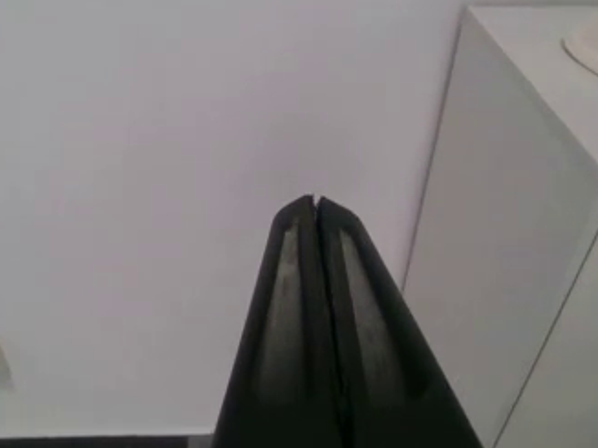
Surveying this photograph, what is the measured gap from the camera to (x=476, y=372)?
1.906 feet

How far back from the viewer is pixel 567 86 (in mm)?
464

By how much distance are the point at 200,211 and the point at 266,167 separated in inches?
3.96

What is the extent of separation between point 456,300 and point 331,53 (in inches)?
11.48

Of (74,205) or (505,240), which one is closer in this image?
(505,240)

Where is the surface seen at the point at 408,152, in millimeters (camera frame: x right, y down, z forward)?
(127, -83, 709)

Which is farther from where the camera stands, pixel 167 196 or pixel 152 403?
pixel 152 403

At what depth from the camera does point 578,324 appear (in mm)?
454

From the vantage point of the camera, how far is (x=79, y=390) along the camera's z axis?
903mm

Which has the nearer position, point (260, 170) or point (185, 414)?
point (260, 170)

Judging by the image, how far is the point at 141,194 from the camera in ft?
2.300

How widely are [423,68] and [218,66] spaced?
22.0 centimetres

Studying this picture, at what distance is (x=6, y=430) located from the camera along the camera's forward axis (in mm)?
944

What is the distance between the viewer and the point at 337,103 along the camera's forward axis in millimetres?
663

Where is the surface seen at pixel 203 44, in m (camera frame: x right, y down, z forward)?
(-0.100, -0.183, 0.608)

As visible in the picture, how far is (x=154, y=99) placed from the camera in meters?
0.633

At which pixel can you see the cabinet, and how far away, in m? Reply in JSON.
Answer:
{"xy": [507, 273], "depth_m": 0.510}

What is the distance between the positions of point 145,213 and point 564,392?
0.491 meters
